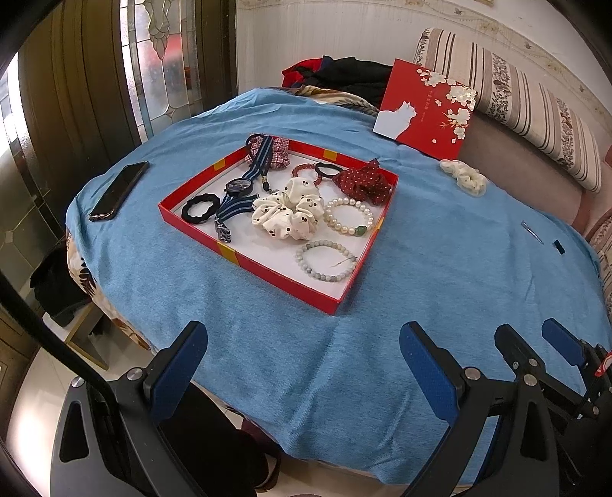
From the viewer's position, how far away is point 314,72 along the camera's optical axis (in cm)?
71.0

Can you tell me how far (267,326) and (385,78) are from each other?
0.85m

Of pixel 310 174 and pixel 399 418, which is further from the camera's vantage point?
pixel 310 174

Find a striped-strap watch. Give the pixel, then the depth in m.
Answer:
[238,187], 0.314 m

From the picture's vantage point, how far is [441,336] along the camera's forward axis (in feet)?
0.69

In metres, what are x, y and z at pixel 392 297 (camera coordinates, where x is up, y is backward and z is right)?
(-0.045, -0.241, 0.096)

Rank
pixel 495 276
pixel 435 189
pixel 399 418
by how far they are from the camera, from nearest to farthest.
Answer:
pixel 399 418
pixel 495 276
pixel 435 189

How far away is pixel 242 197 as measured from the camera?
31.7cm

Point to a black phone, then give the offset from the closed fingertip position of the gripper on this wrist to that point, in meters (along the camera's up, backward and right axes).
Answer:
[119, 189], offset (0.159, -0.198, -0.349)

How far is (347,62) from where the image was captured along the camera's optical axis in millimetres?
641

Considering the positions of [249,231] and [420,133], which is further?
[420,133]

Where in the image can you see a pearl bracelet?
(349,216)

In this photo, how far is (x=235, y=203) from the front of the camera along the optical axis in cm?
28.9

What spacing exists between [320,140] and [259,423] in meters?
0.51

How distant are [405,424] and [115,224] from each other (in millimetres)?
464

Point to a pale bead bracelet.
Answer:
(325, 262)

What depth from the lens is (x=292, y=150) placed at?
16.38 inches

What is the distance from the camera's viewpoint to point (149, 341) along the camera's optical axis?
20.4 centimetres

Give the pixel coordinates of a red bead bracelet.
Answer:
[303, 167]

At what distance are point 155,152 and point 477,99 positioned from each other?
82.9 centimetres

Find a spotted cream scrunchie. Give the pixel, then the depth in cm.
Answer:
[289, 212], 25.7 cm

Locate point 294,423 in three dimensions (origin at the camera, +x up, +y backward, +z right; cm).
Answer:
(-14.3, -16.4, -0.8)

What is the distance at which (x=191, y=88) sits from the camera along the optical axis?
0.77m
